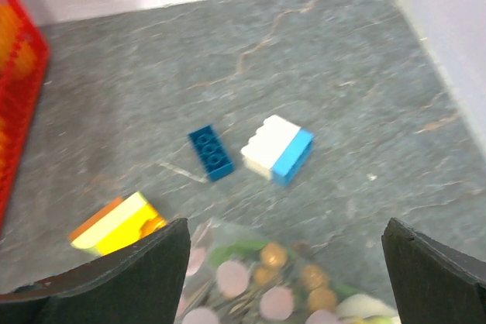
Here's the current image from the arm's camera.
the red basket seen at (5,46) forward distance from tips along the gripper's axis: 11.5 inches
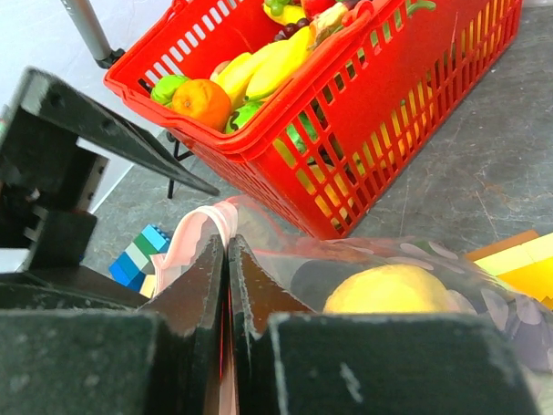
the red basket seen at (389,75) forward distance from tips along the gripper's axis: 9.4 inches
